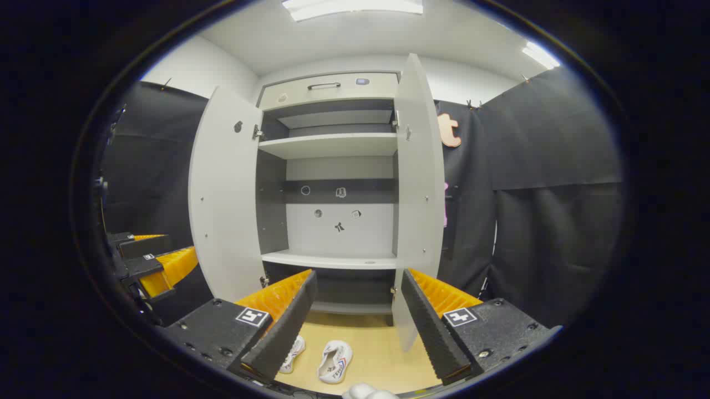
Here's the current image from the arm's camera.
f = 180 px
Q1. Is the shoe cabinet at (332, 166) more than 100 cm from where the picture was taken? Write 1 for yes and 0 for no.
A1. 0

Q2. how far away is pixel (415, 114) from the camera in this shot
(Unit: centimeters)
A2. ~30.6 cm

Q3. So how far away from us is pixel (375, 118) in this picture in centimeters?
A3. ~69.2 cm

Q4. Depth difference? pixel (308, 127) vs. pixel (331, 292). (Unit: centimeters)
A4. ~14.1 cm

Q5. Please determine whether pixel (241, 218) is closer to the camera than pixel (350, 213). Write 1 for yes and 0 for no.
A5. 1

Q6. Where along the depth axis is pixel (217, 122), counting from the camera in centimeters?
A6. ~32.7 cm

